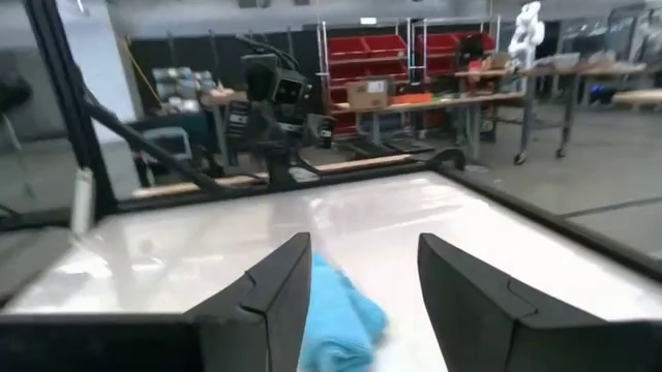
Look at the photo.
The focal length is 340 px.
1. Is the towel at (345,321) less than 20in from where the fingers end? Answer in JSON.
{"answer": true}
